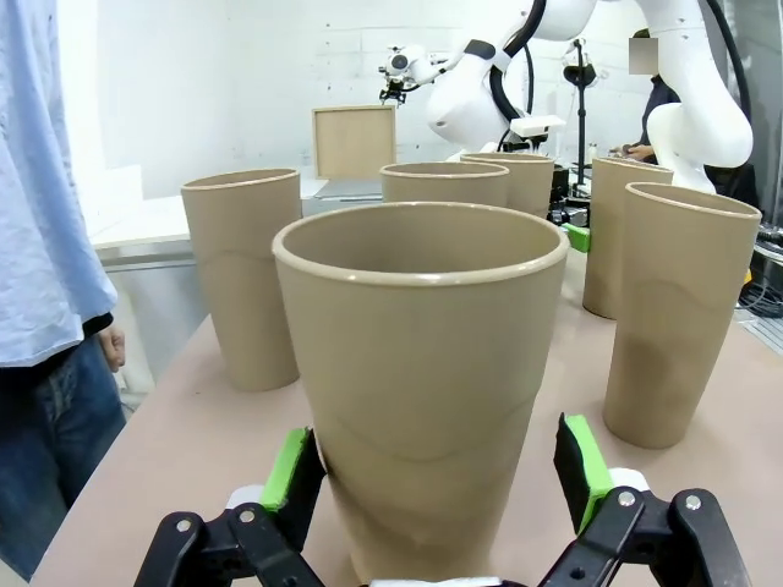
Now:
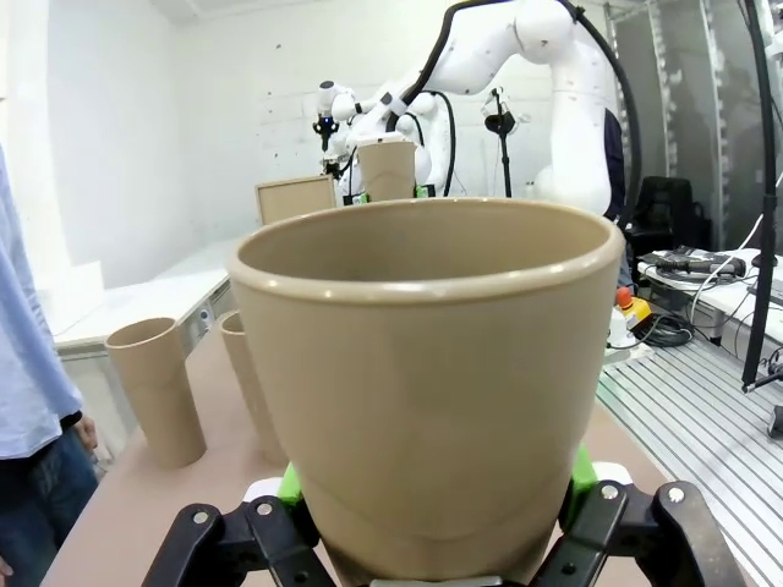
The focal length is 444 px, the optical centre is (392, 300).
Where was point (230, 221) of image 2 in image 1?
[274, 151]
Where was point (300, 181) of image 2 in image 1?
[360, 109]
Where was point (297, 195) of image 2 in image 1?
[357, 123]
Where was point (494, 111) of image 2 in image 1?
[574, 62]
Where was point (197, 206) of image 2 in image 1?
[241, 132]
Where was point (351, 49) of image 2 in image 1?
out of view
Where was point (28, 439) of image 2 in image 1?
[35, 341]
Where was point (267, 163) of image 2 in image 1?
[319, 94]
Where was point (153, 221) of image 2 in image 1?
[196, 141]
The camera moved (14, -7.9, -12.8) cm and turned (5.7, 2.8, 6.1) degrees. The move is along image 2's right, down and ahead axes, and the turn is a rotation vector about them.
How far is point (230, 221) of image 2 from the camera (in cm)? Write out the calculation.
In image 1: (274, 151)
Lens distortion: too large to triangulate
Estimated depth: about 328.4 cm
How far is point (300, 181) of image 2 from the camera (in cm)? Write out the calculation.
In image 1: (360, 109)
Lens distortion: too large to triangulate
Estimated depth: about 216.3 cm
